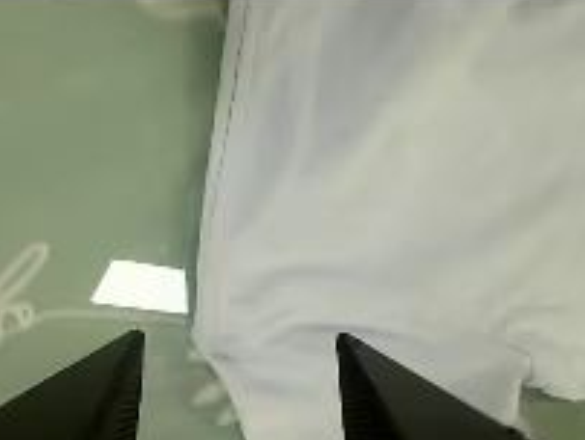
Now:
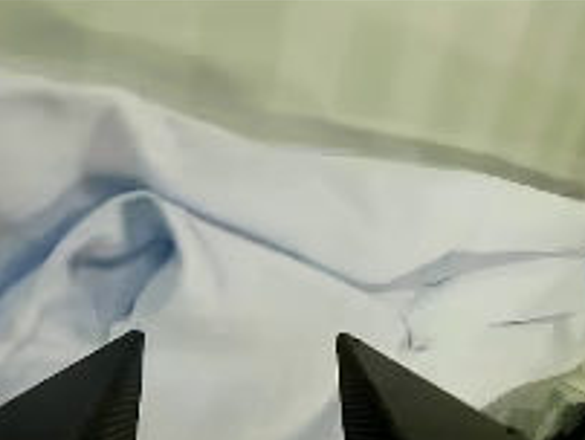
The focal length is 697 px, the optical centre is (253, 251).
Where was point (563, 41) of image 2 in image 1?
out of view
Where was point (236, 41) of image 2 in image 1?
out of view
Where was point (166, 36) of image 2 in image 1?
out of view
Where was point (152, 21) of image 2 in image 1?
out of view
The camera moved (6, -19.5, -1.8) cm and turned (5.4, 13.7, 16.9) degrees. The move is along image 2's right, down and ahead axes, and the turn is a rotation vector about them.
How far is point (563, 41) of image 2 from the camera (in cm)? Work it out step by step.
Match in image 1: out of view, so can't triangulate
Estimated depth ≈ 42.1 cm
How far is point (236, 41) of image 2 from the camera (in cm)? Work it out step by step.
Match in image 1: out of view, so can't triangulate
Estimated depth ≈ 23.0 cm
